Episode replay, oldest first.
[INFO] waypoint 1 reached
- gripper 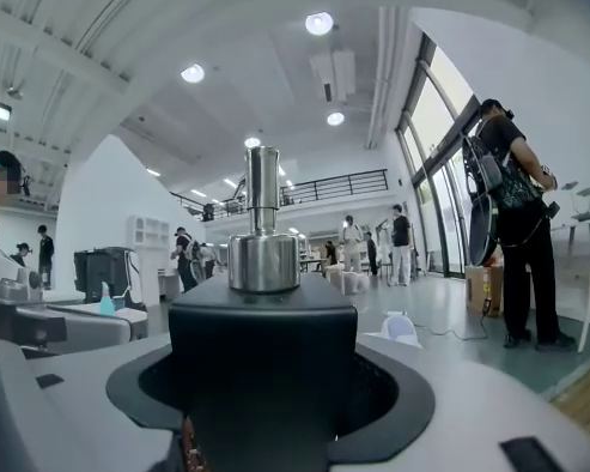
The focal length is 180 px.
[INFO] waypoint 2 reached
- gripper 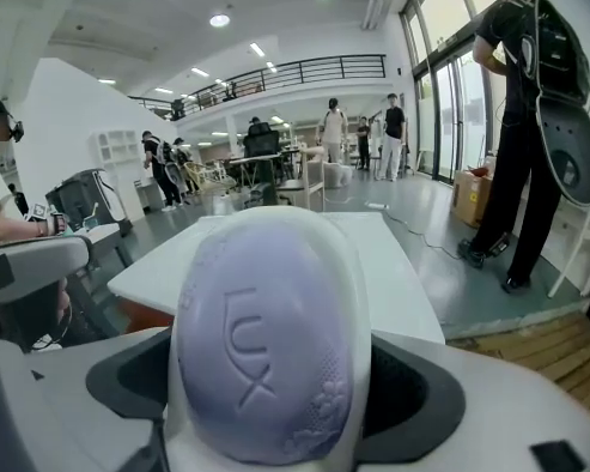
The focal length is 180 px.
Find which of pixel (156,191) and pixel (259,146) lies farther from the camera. Pixel (156,191).
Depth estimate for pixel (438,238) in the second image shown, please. Around 1.31 m.
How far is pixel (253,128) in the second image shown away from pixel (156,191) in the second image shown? Around 2.63 m.
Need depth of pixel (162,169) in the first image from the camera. Around 6.37 m.
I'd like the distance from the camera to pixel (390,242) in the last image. Around 0.38 m.
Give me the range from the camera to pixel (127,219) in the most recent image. Around 2.08 m.
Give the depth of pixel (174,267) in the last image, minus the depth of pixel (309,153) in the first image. -6.16 m.
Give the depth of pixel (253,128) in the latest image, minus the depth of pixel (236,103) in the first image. -2.20 m.
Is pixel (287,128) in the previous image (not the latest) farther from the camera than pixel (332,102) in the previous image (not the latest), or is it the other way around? Pixel (287,128) in the previous image (not the latest).
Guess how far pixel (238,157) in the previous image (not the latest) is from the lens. Around 6.56 m.
